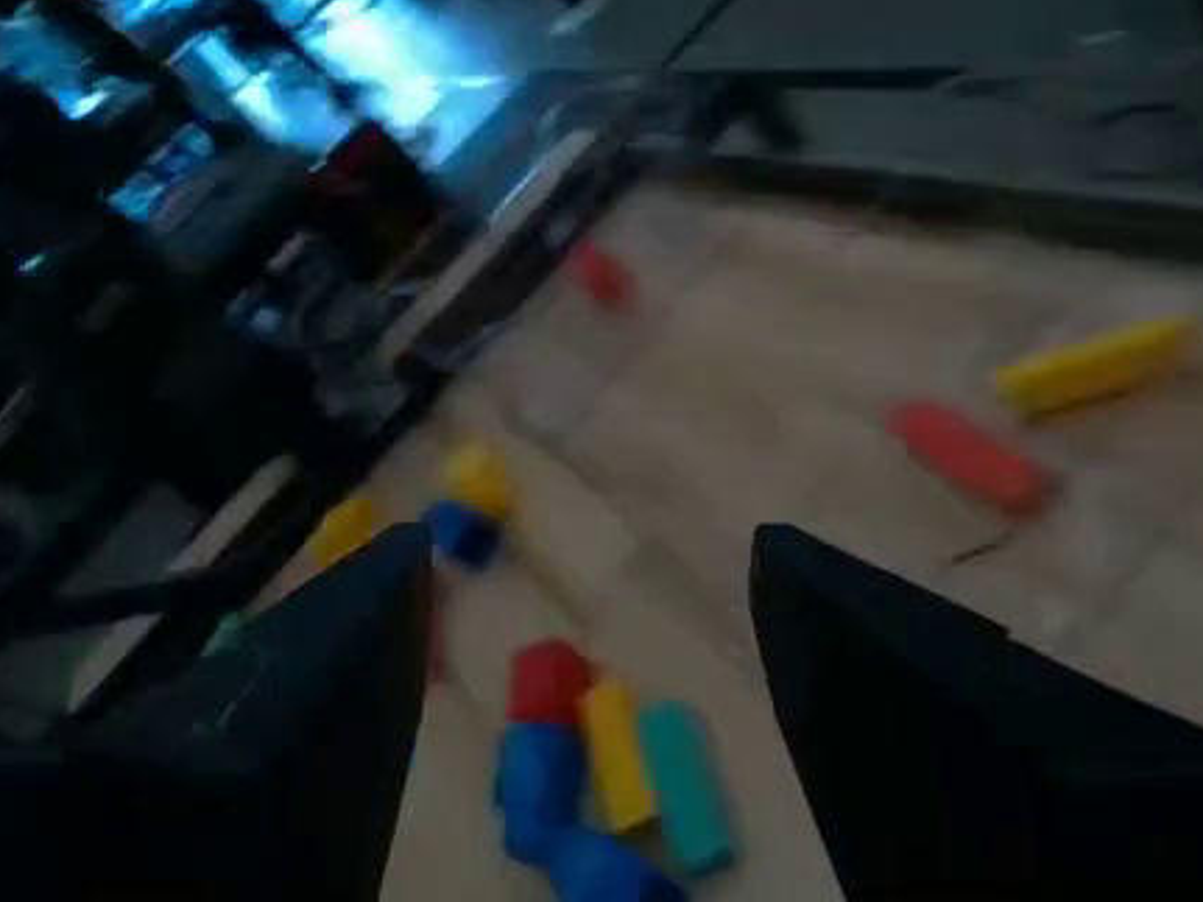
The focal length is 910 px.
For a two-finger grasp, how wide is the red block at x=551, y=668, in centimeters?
4.0 centimeters.
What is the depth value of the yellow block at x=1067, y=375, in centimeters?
38.4 centimeters.
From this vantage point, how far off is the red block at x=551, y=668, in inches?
18.0 inches.
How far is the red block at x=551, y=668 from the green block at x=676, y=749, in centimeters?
8.0 centimeters.
